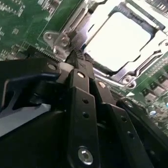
Operator: Can you tell how far point [118, 130] is from the camera? Answer in meters.
Robot: Roughly 0.086 m.
Operator: Can you tell how far point [91, 131] is from the camera? Answer in meters.
Robot: Roughly 0.076 m.
Operator: Can you tell how far point [32, 2] is from the camera? Answer in meters.
Robot: Roughly 0.139 m.
Operator: Can you tell how far point [44, 32] is from the camera? Answer in meters.
Robot: Roughly 0.155 m.
Operator: Can you tell how far point [98, 153] is from the camera? Answer in meters.
Robot: Roughly 0.069 m.
